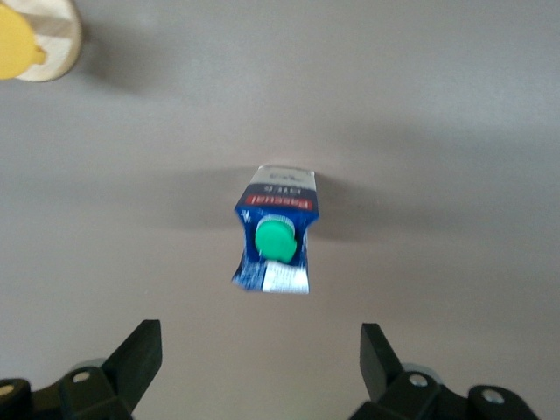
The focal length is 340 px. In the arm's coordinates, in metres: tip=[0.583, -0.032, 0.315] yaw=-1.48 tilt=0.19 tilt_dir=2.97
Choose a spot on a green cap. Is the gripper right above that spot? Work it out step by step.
Green cap: at (275, 241)
Spot straight below the gripper: (276, 252)
Error right in the image ≈ -0.001 m
Error up in the image ≈ 0.010 m
Image right, in the arm's axes = (cos(yaw), sin(yaw)) = (cos(-1.48), sin(-1.48)) = (0.091, -0.996)
Image up, in the arm's axes = (-sin(yaw), cos(yaw)) = (0.996, 0.091)
Move = error right × image right + error up × image up = -0.001 × (0.091, -0.996) + 0.010 × (0.996, 0.091) = (0.010, 0.002) m
Target = tip + move = (0.583, -0.032) + (0.010, 0.002) = (0.593, -0.030) m
Distance to move = √(0.010² + 0.002²) = 0.010 m
Lined up (within 0.02 m)? 0.010 < 0.02, so yes
